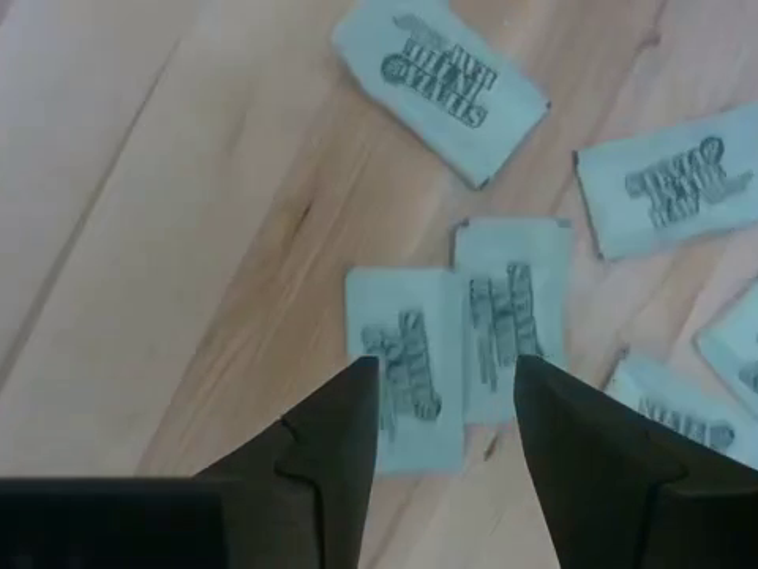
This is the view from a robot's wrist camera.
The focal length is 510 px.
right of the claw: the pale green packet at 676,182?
yes
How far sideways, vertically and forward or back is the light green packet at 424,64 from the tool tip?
0cm left, 6cm up, 7cm forward
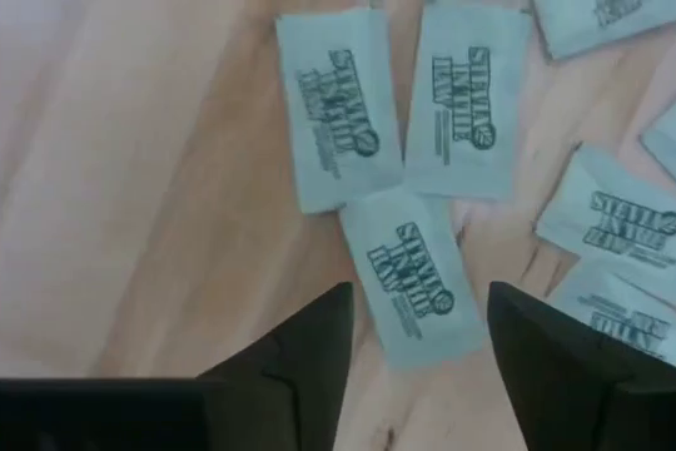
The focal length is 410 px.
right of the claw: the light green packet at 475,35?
yes
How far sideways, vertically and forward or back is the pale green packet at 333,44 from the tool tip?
3cm left, 6cm up, 4cm forward
